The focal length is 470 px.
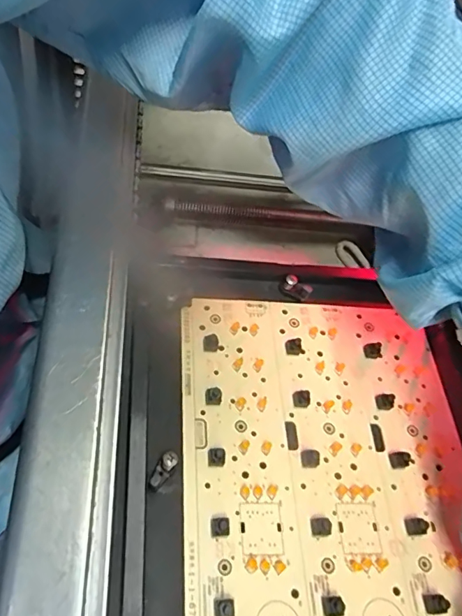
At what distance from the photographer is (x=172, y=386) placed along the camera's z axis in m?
0.28

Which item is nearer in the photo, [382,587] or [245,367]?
[382,587]

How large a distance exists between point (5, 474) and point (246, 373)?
24.2cm

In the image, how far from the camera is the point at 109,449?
24.8 cm

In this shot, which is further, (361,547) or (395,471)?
(395,471)

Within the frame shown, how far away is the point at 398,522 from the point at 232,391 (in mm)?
114

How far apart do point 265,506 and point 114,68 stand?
0.27 meters

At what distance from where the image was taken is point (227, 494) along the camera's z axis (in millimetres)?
255

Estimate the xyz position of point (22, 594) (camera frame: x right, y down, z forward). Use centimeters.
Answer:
(-9.2, 12.6, 20.2)

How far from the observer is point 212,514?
24.8 cm

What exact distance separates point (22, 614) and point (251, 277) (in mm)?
231

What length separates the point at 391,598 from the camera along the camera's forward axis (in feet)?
0.81

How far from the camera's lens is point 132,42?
0.27m

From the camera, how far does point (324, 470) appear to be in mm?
273

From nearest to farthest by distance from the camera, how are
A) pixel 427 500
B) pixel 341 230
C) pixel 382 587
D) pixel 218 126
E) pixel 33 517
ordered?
1. pixel 33 517
2. pixel 382 587
3. pixel 427 500
4. pixel 341 230
5. pixel 218 126

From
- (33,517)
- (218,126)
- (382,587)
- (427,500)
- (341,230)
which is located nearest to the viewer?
(33,517)

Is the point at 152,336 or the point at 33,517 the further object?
the point at 152,336

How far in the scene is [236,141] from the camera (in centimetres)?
57.5

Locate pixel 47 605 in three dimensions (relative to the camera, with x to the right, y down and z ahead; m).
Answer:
(-0.081, 0.130, 0.202)

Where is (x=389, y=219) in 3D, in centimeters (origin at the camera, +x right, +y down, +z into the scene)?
(8.3, -4.7, 25.7)

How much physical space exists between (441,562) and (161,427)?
163 millimetres

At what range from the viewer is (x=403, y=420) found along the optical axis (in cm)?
30.1

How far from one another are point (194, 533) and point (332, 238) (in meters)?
0.35
